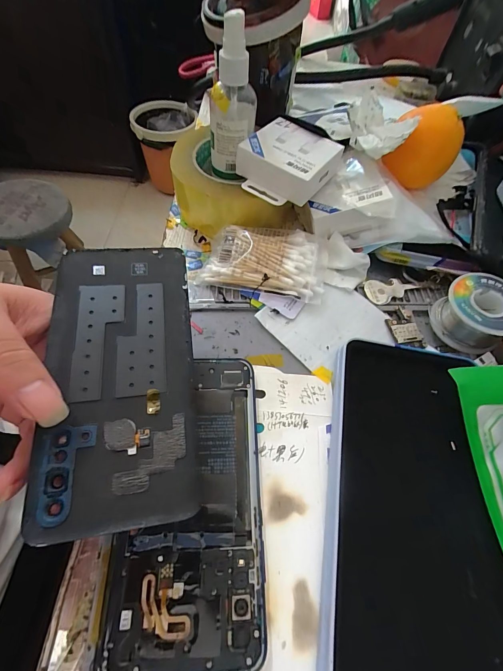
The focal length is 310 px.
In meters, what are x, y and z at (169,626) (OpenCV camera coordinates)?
(-0.038, 0.136, 0.143)

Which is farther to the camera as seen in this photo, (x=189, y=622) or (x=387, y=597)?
(x=387, y=597)

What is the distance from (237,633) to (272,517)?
5.1cm

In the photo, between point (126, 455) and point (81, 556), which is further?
point (81, 556)

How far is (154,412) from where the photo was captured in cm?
15.4

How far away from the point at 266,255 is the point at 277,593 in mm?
225

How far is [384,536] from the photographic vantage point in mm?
181

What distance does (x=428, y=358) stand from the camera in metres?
0.217

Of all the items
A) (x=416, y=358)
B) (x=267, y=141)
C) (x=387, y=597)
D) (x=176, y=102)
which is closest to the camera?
(x=387, y=597)

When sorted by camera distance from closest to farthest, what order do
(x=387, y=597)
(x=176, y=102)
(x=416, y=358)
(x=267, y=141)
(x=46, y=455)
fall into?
(x=46, y=455), (x=387, y=597), (x=416, y=358), (x=267, y=141), (x=176, y=102)

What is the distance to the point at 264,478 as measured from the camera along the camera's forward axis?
0.186 meters

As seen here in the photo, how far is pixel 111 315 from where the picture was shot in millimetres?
175

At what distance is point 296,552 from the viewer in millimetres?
168

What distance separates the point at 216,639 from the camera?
142 mm

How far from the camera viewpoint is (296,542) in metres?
0.171

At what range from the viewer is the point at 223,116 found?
246 millimetres

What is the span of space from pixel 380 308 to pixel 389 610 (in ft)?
0.650

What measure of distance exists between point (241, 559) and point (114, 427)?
0.094 m

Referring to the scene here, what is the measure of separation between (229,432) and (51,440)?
0.305 ft

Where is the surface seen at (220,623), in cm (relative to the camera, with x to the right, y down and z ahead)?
(-1.4, 13.6, 14.5)

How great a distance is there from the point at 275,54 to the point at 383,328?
0.279 meters

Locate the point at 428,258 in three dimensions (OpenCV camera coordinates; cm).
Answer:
(15.6, -6.8, 26.9)

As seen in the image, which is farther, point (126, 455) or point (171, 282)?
point (171, 282)
